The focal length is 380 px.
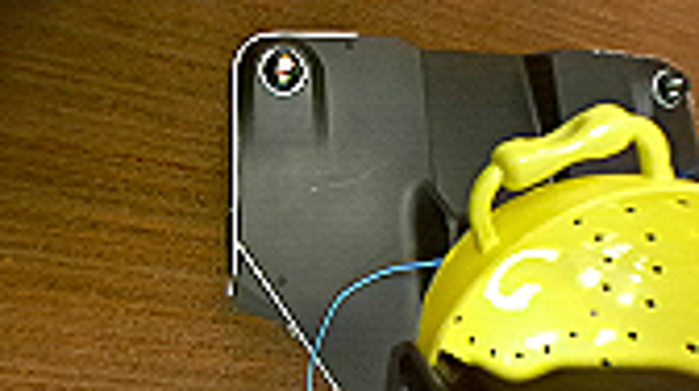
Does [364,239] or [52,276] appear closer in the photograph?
[364,239]

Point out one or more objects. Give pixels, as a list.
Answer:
- yellow-green perforated bowl [588, 276]

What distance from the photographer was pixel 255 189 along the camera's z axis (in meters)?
0.42

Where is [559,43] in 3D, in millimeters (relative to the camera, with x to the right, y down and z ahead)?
(341, -247, 611)

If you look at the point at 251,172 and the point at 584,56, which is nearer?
the point at 251,172

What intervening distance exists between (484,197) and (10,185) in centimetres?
74.0

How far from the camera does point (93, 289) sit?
58.7cm

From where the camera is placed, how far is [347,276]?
0.42 meters

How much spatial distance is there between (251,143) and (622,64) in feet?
1.73

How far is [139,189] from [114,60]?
0.19 meters

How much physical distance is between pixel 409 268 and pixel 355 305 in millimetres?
76

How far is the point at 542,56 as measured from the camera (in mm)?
535

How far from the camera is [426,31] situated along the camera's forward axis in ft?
1.85

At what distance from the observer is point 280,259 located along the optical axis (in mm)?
417

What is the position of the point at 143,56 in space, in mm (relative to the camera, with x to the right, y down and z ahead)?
(-284, -193, 521)

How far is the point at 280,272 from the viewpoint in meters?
0.41

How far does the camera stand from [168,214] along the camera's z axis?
1.748 feet
